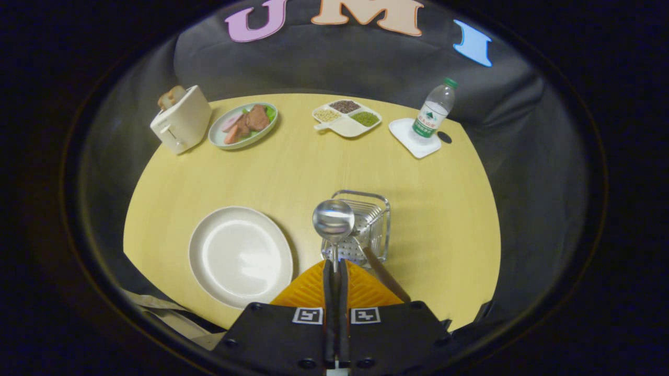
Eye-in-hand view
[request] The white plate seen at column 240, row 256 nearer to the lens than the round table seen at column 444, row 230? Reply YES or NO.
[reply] YES
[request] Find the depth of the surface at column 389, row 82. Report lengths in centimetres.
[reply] Roughly 46.5 centimetres.
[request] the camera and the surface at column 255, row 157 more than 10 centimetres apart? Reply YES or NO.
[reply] YES
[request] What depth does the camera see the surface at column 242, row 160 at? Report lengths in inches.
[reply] Somewhere near 13.8 inches.
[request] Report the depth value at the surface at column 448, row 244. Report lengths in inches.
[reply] Roughly 11.4 inches.
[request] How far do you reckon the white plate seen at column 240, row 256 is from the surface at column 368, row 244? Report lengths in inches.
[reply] About 8.9 inches apart.
